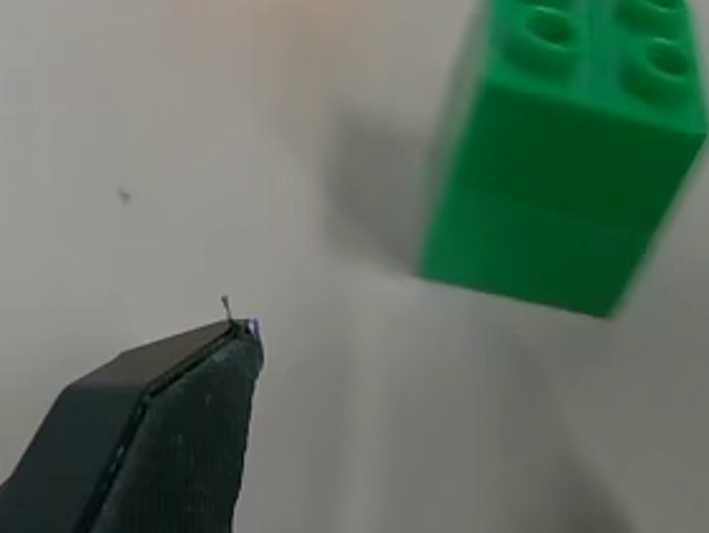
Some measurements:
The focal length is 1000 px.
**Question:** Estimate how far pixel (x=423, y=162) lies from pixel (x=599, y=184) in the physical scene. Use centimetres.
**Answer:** Roughly 4.1 centimetres.

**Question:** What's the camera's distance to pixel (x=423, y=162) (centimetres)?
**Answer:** About 16.3 centimetres from the camera.

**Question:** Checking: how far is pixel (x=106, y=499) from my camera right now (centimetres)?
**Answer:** I'd estimate 6.8 centimetres.

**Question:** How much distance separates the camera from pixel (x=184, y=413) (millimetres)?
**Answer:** It's roughly 81 millimetres from the lens.

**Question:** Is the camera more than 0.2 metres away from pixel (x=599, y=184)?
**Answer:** no

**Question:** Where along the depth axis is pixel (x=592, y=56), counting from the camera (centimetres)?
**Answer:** Depth: 12.8 centimetres.

